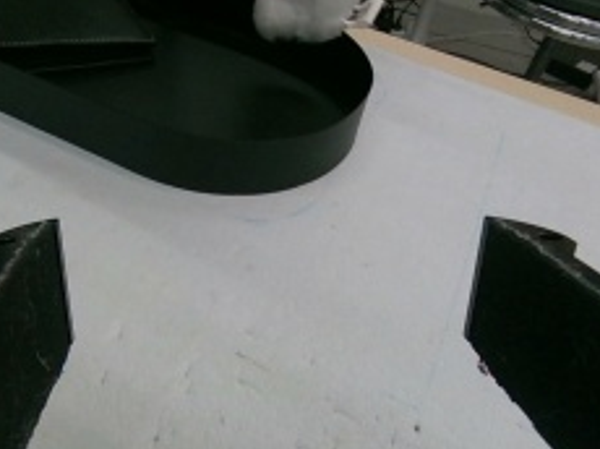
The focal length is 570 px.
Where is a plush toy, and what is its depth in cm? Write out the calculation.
Location: (306, 1)
Edges: (256, 6), (353, 6)
Size in pixels = 353 - 256 = 97 px
Real size ≈ 4.8 cm
Depth = focal length · real size / size in pixels = 570 · 4.8 / 97 = 28.2 cm
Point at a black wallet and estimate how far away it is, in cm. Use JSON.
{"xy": [53, 22], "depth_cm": 31.6}
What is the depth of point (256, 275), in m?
0.23
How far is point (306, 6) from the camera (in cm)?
28.2
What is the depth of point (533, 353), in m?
0.09
